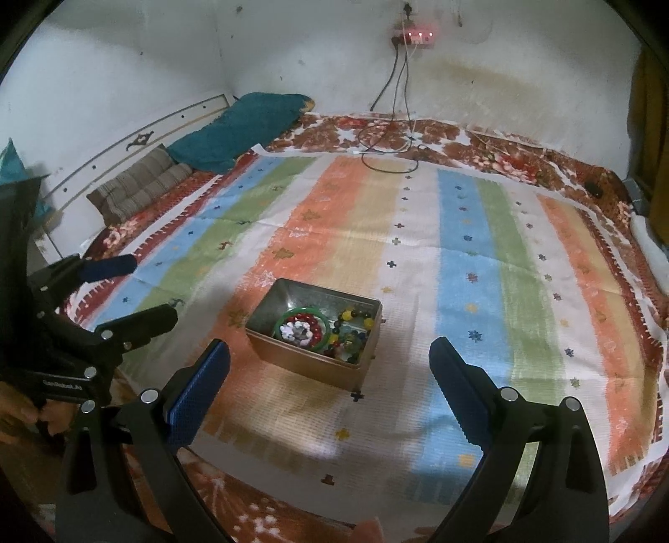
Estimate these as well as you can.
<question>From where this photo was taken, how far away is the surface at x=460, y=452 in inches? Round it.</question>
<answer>~8 inches</answer>
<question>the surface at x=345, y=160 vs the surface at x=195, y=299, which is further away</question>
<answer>The surface at x=345, y=160</answer>
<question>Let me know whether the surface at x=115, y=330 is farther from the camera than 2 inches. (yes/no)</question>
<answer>Yes</answer>
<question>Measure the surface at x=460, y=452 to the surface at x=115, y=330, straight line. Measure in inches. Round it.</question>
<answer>~13 inches</answer>
